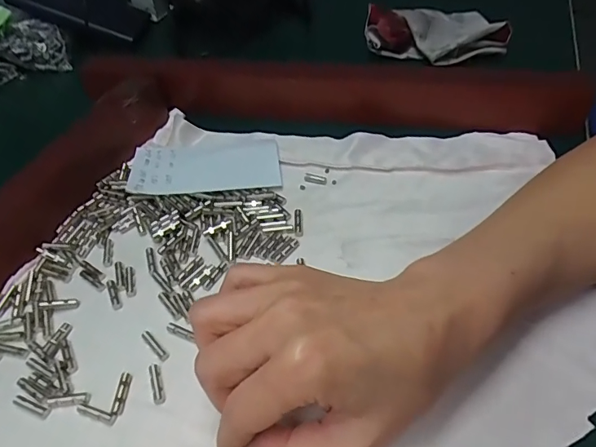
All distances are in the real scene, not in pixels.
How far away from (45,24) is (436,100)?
394 millimetres

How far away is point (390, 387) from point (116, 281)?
18.3 centimetres

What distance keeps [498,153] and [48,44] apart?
0.43 meters

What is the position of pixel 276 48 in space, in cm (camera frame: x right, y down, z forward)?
(-2.3, -19.4, 51.8)

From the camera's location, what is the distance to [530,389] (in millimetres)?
221

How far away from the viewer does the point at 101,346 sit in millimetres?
258

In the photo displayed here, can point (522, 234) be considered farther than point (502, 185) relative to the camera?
No

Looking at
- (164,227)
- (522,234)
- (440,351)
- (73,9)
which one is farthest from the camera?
(73,9)

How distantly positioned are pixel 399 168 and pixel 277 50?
262 millimetres

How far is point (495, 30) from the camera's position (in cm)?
39.8

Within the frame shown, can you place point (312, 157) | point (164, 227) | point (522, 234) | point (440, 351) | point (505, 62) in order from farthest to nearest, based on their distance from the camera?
point (505, 62) → point (312, 157) → point (164, 227) → point (522, 234) → point (440, 351)

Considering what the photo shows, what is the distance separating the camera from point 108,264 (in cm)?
29.6

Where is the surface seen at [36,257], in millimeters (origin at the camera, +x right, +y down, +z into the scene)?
(-166, 22, 298)

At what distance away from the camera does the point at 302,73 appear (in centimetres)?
36.1

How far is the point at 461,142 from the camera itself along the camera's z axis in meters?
0.34

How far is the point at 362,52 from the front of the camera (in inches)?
17.55

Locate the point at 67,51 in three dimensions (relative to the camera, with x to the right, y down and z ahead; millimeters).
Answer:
(-233, -173, 472)

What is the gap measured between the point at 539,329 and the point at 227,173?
0.709 ft

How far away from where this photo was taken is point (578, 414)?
0.21 m

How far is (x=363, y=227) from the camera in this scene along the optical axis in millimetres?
297

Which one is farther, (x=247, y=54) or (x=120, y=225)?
(x=247, y=54)

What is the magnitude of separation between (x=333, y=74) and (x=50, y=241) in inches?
9.09

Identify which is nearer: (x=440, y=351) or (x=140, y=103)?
(x=440, y=351)
